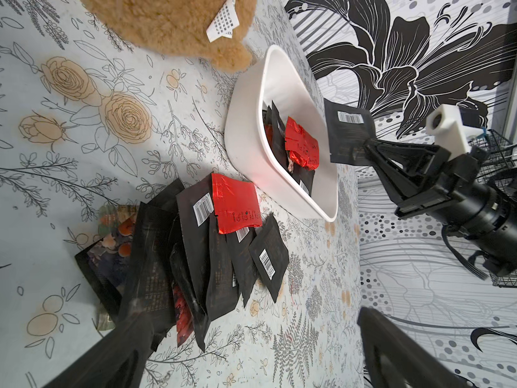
### Find the gripper displacement, left-right and up-down in the camera view, that aligns it with the black barcoded tea bag @ (196,208). Report lengths in cm. Number only. Use signs: + is left and up.
[4, 0]

### i need the depth for the red sachet @ (235,197)
Report lengths in cm. Number only.
22

### Is it a move to the right to line the TCP up with the red sachet @ (235,197)?
no

